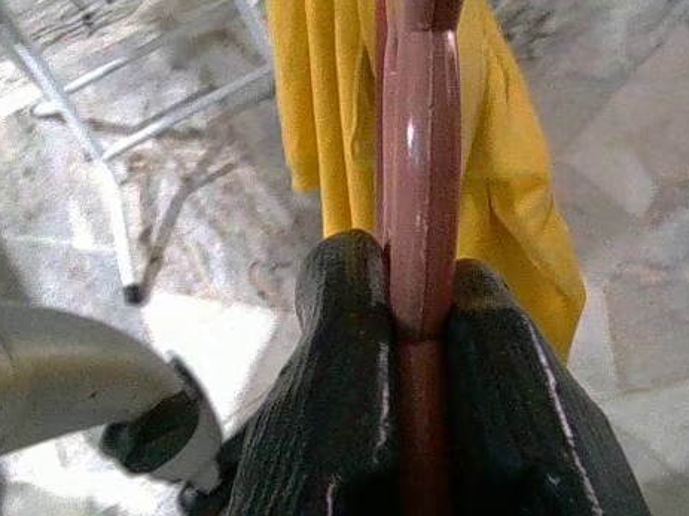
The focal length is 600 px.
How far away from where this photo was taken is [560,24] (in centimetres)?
115.7

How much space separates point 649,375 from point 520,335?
0.851m

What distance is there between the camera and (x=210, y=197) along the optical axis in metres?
1.115

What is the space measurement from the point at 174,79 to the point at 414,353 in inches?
53.61

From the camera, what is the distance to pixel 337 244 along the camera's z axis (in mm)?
82

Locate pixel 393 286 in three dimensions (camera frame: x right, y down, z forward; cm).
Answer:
(0.6, 0.3, 7.3)

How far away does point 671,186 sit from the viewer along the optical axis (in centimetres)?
93.0

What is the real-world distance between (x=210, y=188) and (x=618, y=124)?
72.6cm

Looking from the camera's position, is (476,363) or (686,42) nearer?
(476,363)

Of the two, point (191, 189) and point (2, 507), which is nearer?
point (2, 507)

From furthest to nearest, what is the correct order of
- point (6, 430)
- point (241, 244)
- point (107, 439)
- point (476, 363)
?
point (241, 244) > point (107, 439) > point (6, 430) > point (476, 363)

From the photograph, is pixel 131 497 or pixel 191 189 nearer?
pixel 131 497

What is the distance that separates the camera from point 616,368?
81.6 cm

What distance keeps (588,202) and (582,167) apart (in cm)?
7.0

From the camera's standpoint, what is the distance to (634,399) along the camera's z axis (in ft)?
2.594

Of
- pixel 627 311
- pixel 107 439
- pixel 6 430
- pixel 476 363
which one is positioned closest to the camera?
pixel 476 363

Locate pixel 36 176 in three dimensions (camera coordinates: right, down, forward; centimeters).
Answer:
(-62.6, -16.6, 125.1)

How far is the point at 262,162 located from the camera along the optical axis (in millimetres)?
1129

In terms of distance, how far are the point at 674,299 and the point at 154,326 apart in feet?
2.632

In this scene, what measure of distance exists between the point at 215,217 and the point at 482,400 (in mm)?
1060

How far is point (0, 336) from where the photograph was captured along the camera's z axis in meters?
0.354

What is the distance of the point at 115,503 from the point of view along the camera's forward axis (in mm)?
881

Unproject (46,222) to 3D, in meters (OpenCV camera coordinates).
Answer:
(-0.567, -0.068, 1.172)
